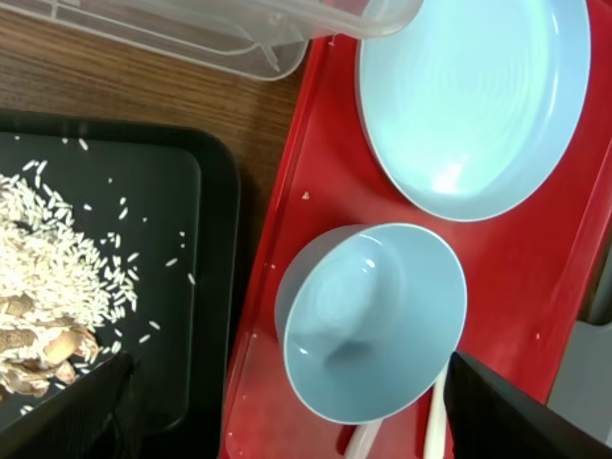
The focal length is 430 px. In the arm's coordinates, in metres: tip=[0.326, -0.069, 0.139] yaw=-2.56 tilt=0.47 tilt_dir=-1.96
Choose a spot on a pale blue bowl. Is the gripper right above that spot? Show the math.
Pale blue bowl: at (371, 296)
Going straight down, the gripper lands at: (188, 233)
Error right in the picture ≈ 0.116 m
Error up in the picture ≈ -0.050 m
Picture right, in the arm's axes = (cos(yaw), sin(yaw)) = (cos(-2.56), sin(-2.56)) = (-0.836, -0.549)
Picture up, in the arm's axes = (-sin(yaw), cos(yaw)) = (0.549, -0.836)
Move = error right · picture right + error up · picture up = 0.116 · (-0.836, -0.549) + (-0.050) · (0.549, -0.836) = (-0.124, -0.022) m
Target = tip + move = (0.326, -0.069) + (-0.124, -0.022) = (0.202, -0.091) m
Length of the move = √((-0.124)² + (-0.022)²) = 0.126 m
Lined up (within 0.02 m)? 0.126 ≥ 0.02, so no
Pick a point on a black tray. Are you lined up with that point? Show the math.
Black tray: at (169, 166)
Going straight down, the gripper lands at: (188, 233)
Error right in the picture ≈ -0.008 m
Error up in the picture ≈ 0.037 m
Picture right, in the arm's axes = (cos(yaw), sin(yaw)) = (cos(-2.56), sin(-2.56)) = (-0.836, -0.549)
Picture up, in the arm's axes = (-sin(yaw), cos(yaw)) = (0.549, -0.836)
Move = error right · picture right + error up · picture up = -0.008 · (-0.836, -0.549) + 0.037 · (0.549, -0.836) = (0.027, -0.027) m
Target = tip + move = (0.326, -0.069) + (0.027, -0.027) = (0.353, -0.096) m
Length of the move = √(0.027² + (-0.027)²) = 0.038 m
Lined up (within 0.02 m)? 0.038 ≥ 0.02, so no
